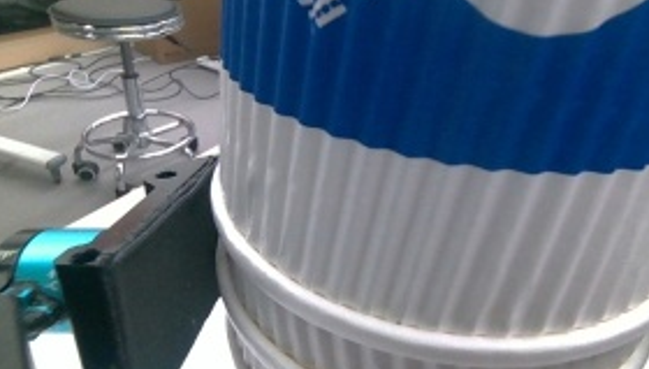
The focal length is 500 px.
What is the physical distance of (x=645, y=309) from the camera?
0.057 m

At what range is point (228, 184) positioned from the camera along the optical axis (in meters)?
0.069

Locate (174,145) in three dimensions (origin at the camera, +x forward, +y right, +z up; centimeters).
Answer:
(164.0, -45.9, 12.4)

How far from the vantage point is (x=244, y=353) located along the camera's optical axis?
8.0cm

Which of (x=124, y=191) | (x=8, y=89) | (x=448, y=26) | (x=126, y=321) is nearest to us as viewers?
(x=448, y=26)

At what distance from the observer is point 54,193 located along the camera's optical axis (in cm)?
154.3

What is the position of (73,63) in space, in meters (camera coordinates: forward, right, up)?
(2.418, -1.123, 0.546)

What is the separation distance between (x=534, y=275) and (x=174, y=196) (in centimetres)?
5.5

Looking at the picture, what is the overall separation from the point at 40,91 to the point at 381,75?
7.863 ft

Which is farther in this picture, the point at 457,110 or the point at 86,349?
the point at 86,349

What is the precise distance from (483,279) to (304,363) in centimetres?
2.7

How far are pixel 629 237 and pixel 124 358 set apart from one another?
63mm

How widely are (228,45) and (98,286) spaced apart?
0.033m

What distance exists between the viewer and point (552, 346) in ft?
0.177

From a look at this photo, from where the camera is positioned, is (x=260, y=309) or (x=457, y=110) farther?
(x=260, y=309)

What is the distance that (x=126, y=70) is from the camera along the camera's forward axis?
153.3 cm

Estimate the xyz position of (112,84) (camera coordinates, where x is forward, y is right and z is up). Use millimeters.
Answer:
(2223, -877, 419)

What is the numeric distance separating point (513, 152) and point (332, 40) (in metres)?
0.020

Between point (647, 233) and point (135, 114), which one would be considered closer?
point (647, 233)

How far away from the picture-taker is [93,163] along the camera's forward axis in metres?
1.596

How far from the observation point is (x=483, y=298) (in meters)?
0.052

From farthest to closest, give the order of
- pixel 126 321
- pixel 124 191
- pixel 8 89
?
pixel 8 89
pixel 124 191
pixel 126 321

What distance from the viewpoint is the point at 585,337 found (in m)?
0.055
